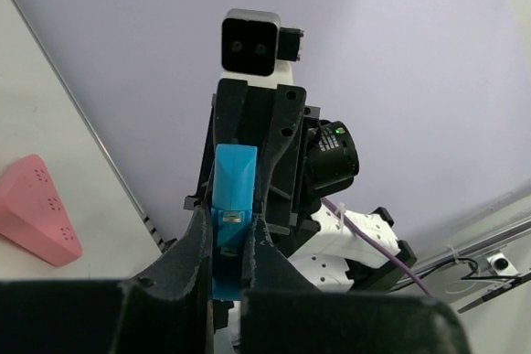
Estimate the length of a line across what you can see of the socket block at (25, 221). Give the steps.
Physical span: about 11.3 cm
Edges: (3, 173), (43, 259)
Span in the image = sqrt((43 - 3)^2 + (259 - 173)^2) = 95 px
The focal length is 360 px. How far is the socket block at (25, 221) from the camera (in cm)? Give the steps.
Depth = focal length * physical span / span in the image = 360 * 11.3 / 95 = 42.8 cm
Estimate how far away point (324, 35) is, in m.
0.712
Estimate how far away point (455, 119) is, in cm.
73.9
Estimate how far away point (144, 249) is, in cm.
68.5
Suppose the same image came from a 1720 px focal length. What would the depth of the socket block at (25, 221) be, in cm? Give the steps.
Depth = focal length * physical span / span in the image = 1720 * 11.3 / 95 = 204.6 cm
